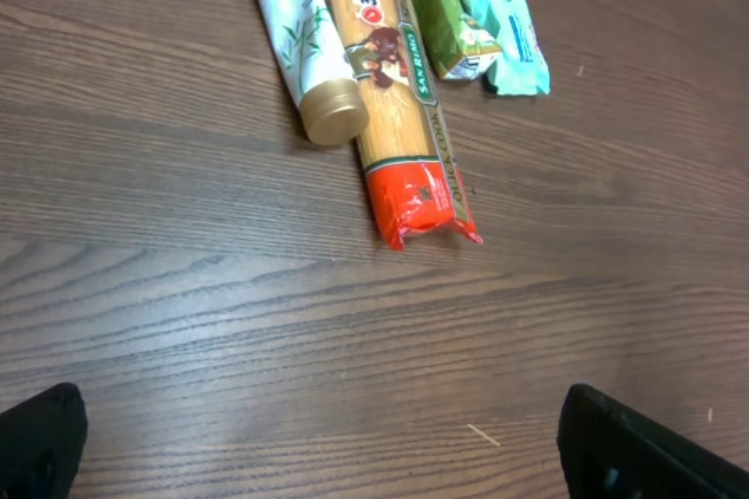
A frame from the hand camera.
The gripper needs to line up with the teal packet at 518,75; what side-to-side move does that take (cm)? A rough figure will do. Approximately 20 cm right.
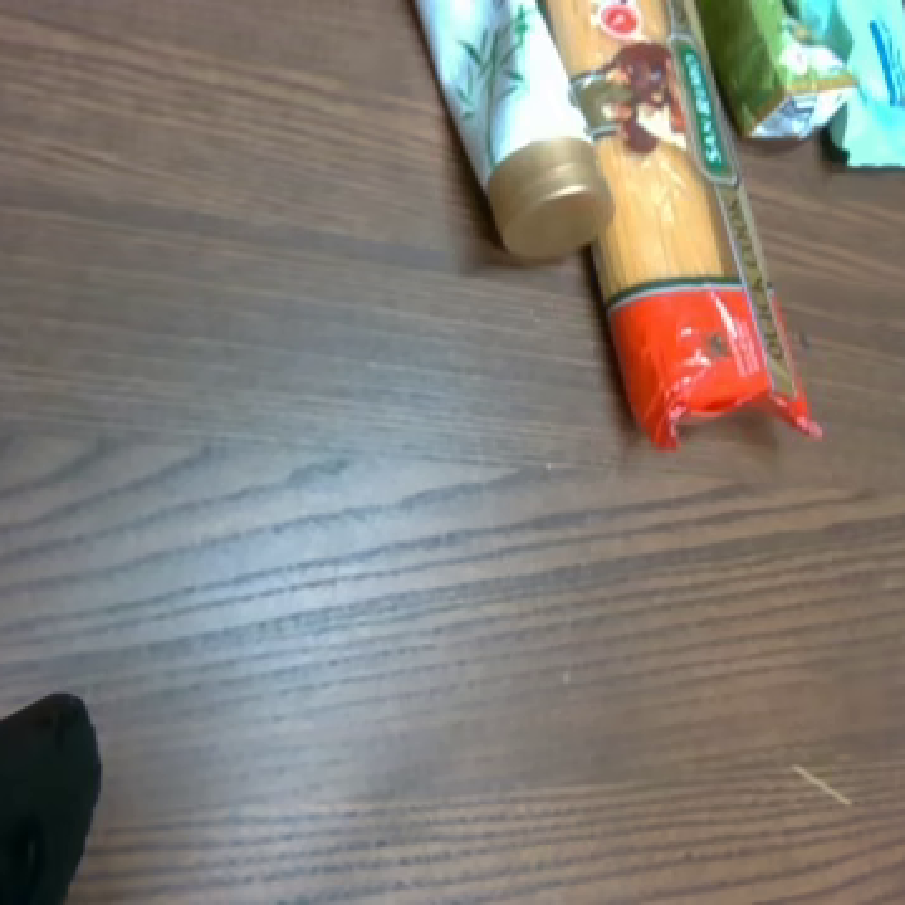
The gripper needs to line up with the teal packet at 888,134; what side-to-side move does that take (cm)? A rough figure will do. Approximately 20 cm right.
